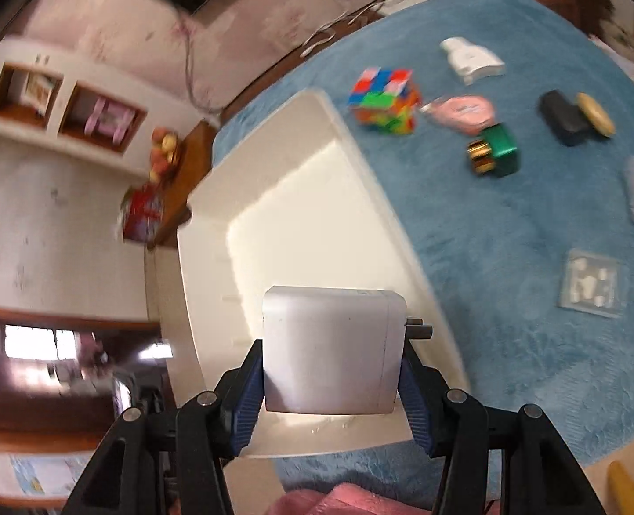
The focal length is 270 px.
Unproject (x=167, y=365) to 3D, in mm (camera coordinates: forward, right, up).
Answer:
(1734, -1165, -802)

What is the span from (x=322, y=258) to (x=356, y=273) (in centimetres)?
4.3

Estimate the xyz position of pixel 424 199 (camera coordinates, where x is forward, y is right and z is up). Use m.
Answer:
(0.238, 0.100, 0.056)

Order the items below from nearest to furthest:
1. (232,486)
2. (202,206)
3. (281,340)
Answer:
(281,340)
(202,206)
(232,486)

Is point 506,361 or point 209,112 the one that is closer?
point 506,361

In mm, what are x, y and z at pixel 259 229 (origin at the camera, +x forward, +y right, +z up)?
(352, -77, 37)

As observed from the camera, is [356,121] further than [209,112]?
No

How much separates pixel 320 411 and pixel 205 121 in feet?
4.003

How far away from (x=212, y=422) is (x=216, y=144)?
0.513m

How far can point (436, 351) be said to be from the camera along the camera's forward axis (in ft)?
0.675

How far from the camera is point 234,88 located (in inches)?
40.93

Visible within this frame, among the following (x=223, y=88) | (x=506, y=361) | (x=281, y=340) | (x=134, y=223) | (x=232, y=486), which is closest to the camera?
(x=281, y=340)

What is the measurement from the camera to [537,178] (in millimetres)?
177

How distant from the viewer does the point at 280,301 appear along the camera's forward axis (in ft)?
0.317

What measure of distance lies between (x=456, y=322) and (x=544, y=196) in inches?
5.55

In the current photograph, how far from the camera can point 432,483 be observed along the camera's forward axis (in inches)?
6.88

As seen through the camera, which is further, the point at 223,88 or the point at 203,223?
the point at 223,88

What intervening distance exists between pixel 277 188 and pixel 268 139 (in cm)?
7.9

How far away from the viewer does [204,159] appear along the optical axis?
2.965 feet

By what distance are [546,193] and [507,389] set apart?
0.575 feet

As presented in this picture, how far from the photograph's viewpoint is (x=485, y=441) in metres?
0.048

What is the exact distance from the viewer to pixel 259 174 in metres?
0.321

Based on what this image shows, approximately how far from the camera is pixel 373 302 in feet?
0.317
